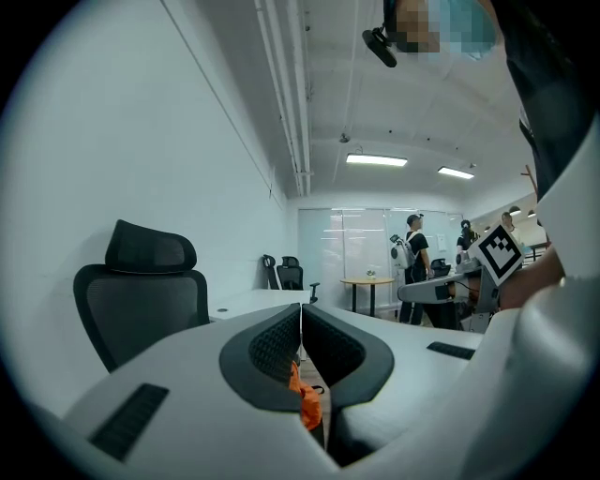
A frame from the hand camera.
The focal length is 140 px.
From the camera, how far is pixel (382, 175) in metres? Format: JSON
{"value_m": 3.56}
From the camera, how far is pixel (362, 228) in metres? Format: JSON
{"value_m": 3.37}
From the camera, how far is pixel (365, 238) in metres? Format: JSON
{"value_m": 3.32}
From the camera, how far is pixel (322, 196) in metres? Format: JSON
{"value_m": 3.57}
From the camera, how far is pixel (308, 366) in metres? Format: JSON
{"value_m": 1.25}
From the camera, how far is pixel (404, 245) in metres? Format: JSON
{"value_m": 1.72}
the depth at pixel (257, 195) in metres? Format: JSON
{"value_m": 1.62}
